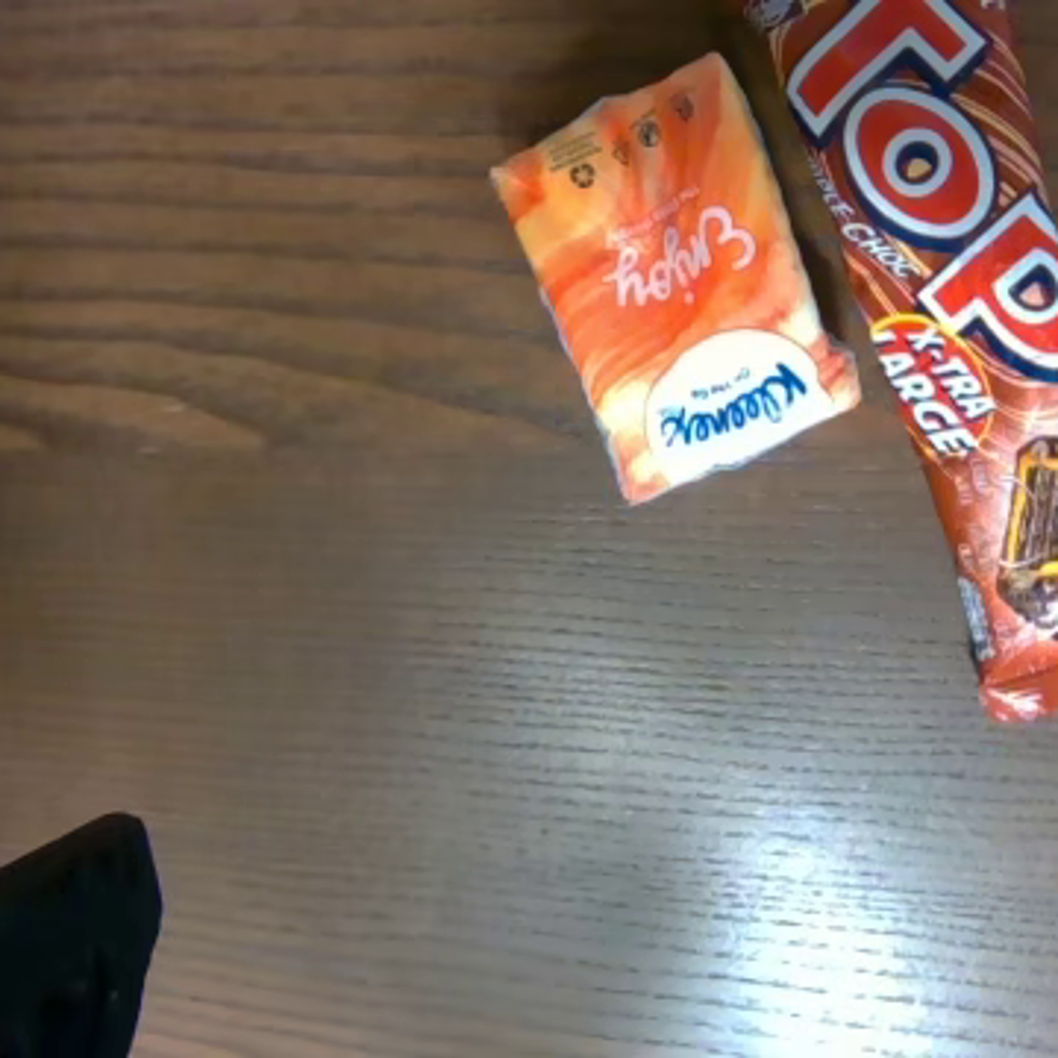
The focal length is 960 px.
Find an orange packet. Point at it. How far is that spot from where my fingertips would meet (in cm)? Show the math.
Where the fingertips would meet: pixel (599, 868), depth ≈ 9.5 cm
Orange packet: pixel (645, 207), depth ≈ 18.3 cm
Ahead = object depth − fingertip depth = 18.3 − 9.5 = 8.8 cm
Right of the fingertips ≈ 0.8 cm
Down from the fingertips ≈ -9.6 cm
Total distance = √(ahead² + right² + down²) = √(8.8² + 0.8² + (-9.6)²) = 13.0 cm
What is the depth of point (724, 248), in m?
0.178
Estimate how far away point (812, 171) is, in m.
0.204
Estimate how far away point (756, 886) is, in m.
0.238
